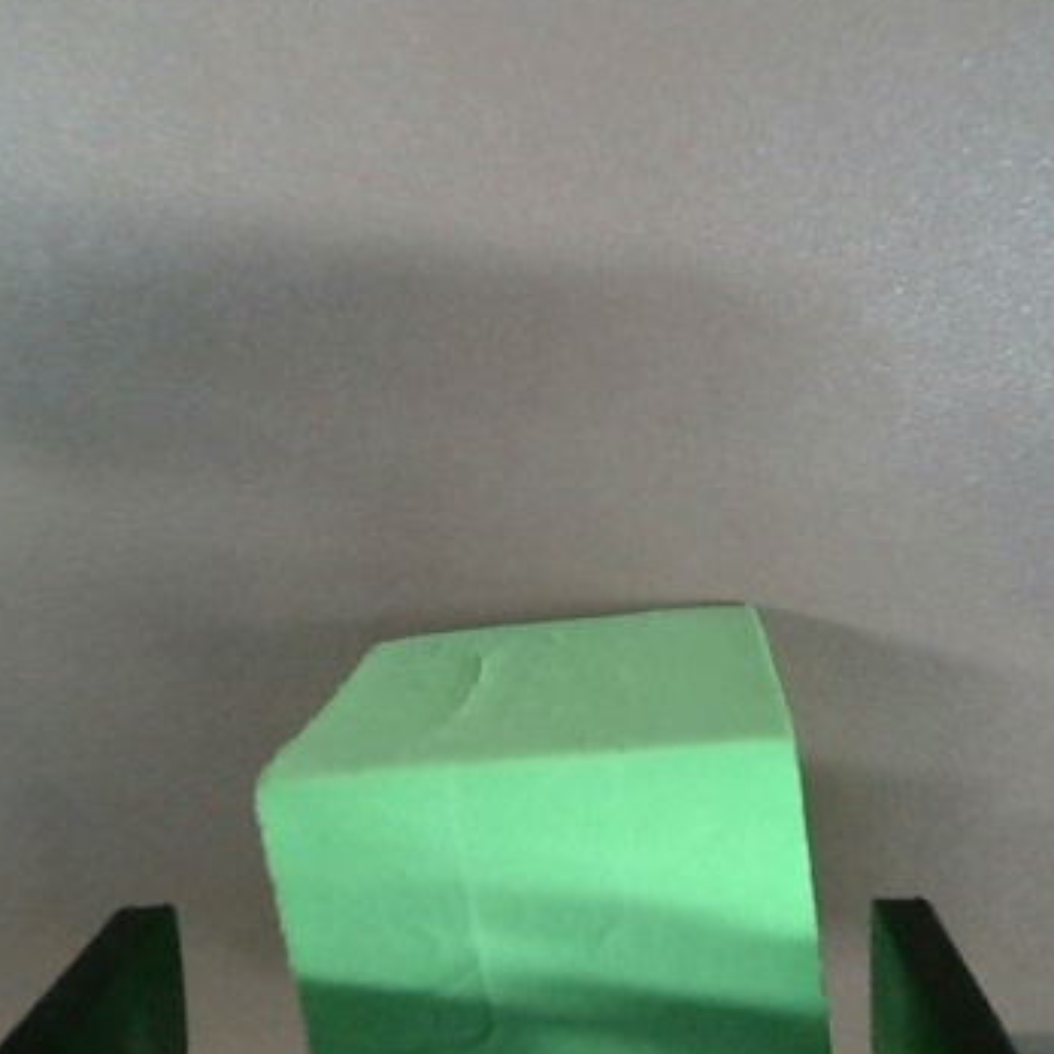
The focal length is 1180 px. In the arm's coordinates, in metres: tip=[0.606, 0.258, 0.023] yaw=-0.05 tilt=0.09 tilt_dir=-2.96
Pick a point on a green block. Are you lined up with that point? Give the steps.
Green block: at (534, 837)
Where the gripper would land: (530, 919)
Error right in the picture ≈ 0.006 m
Error up in the picture ≈ 0.027 m
Picture right, in the arm's axes = (cos(yaw), sin(yaw)) = (cos(-0.05), sin(-0.05)) = (0.999, -0.050)
Picture up, in the arm's axes = (-sin(yaw), cos(yaw)) = (0.050, 0.999)
Move = error right · picture right + error up · picture up = 0.006 · (0.999, -0.050) + 0.027 · (0.050, 0.999) = (0.007, 0.027) m
Target = tip + move = (0.606, 0.258) + (0.007, 0.027) = (0.613, 0.285) m
Length of the move = √(0.007² + 0.027²) = 0.028 m
Lined up (within 0.02 m)? 0.028 ≥ 0.02, so no
